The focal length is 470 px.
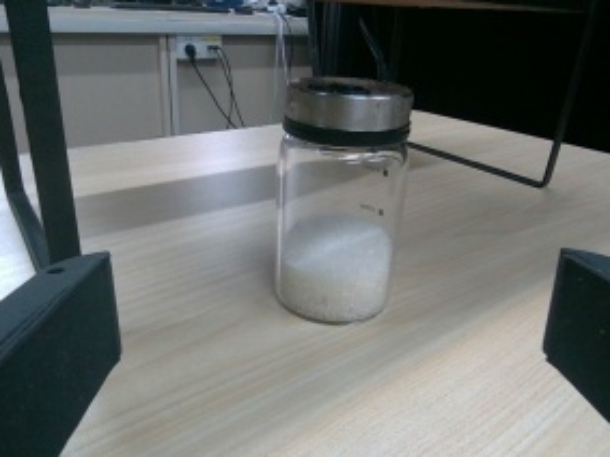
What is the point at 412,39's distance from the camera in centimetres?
130.7

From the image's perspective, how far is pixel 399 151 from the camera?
0.815 feet

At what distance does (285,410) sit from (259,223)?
0.673 ft

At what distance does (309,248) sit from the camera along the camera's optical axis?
25.2 centimetres

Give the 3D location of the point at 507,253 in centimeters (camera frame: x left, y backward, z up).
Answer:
(-15.9, -37.0, -2.0)

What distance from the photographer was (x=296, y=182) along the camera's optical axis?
0.803ft

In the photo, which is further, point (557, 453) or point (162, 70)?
point (162, 70)

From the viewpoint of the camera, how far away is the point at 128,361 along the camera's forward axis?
9.04 inches

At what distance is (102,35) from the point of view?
50.59 inches

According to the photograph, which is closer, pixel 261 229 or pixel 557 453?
pixel 557 453

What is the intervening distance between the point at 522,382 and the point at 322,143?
0.510 feet

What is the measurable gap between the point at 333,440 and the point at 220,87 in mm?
1516

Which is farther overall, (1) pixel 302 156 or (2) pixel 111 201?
(2) pixel 111 201

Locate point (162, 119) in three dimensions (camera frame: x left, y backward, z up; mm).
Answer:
(455, -1488, 348)

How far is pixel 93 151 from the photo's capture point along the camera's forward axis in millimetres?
549

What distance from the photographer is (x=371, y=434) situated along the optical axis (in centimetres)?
19.9

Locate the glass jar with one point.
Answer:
(343, 201)

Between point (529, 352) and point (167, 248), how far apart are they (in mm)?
243
